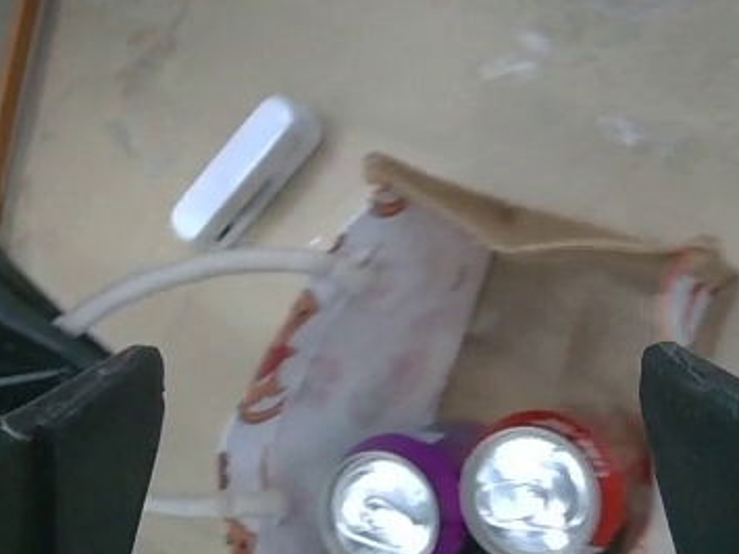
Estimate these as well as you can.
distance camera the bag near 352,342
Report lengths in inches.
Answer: 14 in or so.
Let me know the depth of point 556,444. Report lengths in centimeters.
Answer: Approximately 32 cm.
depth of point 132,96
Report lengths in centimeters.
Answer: The camera is 58 cm from point 132,96.
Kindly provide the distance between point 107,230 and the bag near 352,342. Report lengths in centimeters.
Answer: Straight line: 28 cm.
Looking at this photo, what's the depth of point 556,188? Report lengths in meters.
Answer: Approximately 0.44 m.
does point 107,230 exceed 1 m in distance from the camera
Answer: no
